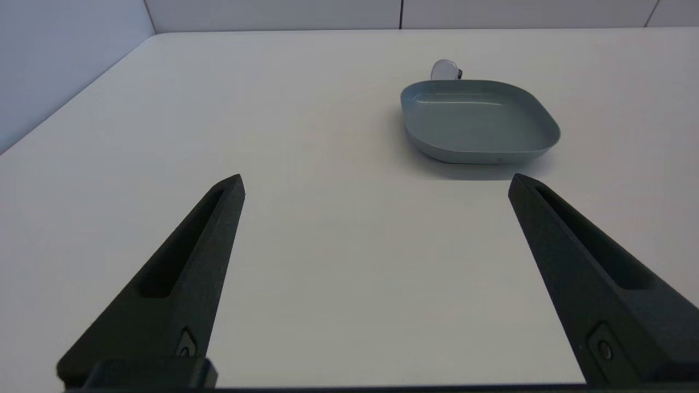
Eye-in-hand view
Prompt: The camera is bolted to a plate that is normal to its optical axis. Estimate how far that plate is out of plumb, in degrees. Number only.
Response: 41

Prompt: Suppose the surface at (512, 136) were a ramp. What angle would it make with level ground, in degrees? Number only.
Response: 5

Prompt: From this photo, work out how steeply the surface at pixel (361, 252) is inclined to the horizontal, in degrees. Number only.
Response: 0

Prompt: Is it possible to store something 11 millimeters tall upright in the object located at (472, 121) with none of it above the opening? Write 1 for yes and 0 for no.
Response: 1

